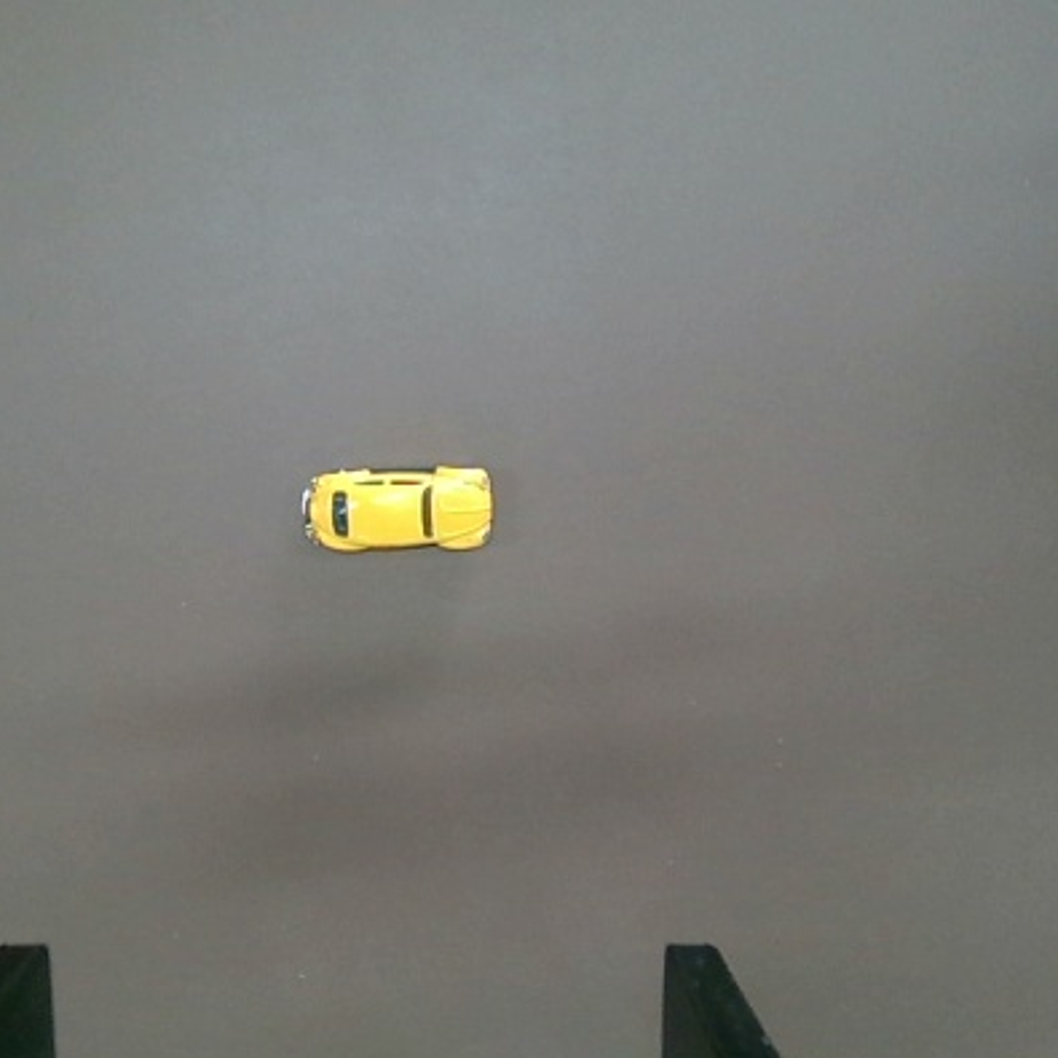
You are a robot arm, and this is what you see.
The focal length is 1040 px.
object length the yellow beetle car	10.8 cm.
